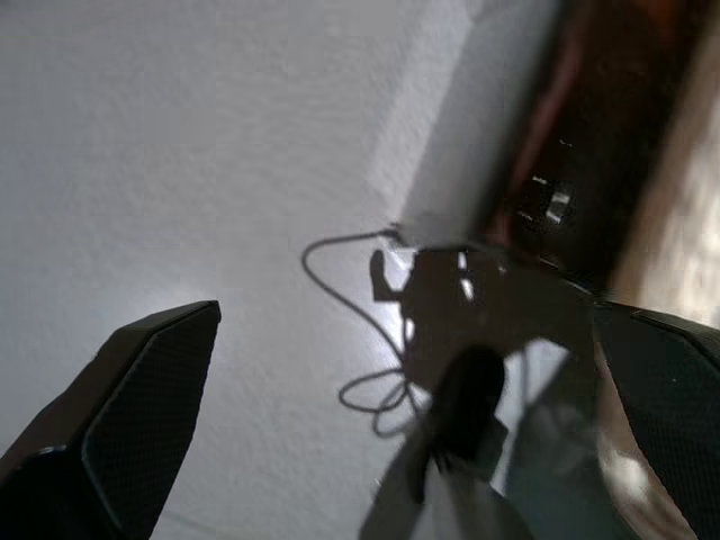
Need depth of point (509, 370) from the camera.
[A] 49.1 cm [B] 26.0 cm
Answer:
A
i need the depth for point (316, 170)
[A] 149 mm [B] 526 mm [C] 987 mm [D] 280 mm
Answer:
B
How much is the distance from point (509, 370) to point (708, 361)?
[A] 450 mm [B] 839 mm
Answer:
A
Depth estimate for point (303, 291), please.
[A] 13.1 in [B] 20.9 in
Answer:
B
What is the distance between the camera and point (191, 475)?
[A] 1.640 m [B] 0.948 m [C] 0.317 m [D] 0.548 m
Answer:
D
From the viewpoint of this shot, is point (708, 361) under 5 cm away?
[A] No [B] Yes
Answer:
A
